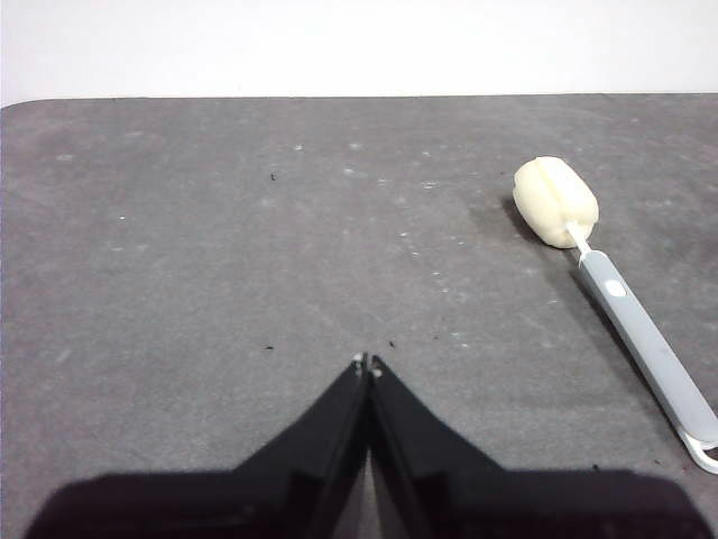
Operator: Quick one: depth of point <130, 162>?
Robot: I'd say 516 mm.
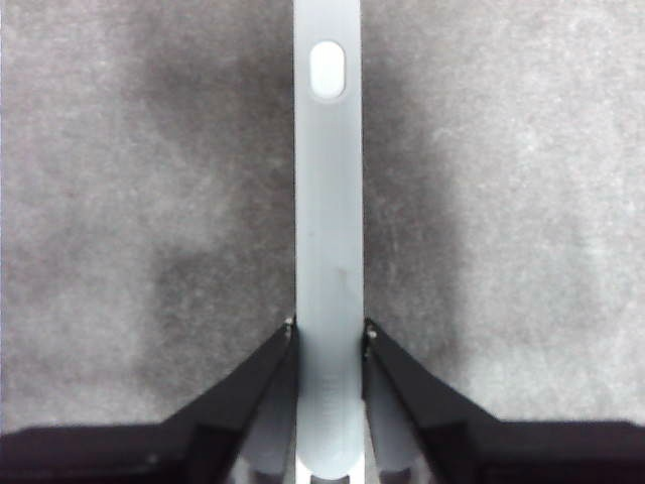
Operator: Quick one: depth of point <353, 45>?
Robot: I'd say 117 mm.
